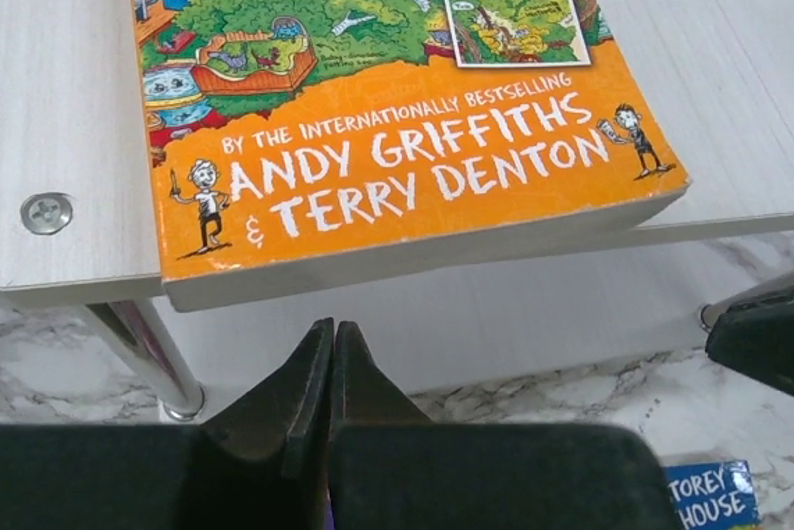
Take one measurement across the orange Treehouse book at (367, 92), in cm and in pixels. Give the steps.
Real size ≈ 12.9 cm
Opposite edges: (146, 118), (624, 64)
Apparent size = √((624 - 146)² + (118 - 64)²) = 481 px
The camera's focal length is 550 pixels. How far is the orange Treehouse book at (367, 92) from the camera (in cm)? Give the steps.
Depth = focal length · real size / apparent size = 550 · 12.9 / 481 = 14.8 cm
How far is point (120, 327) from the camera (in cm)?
18.4
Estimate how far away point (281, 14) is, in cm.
14.5
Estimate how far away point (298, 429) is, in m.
0.077
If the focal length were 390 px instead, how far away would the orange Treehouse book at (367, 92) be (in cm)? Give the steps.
Depth = focal length · real size / apparent size = 390 · 12.9 / 481 = 10.5 cm
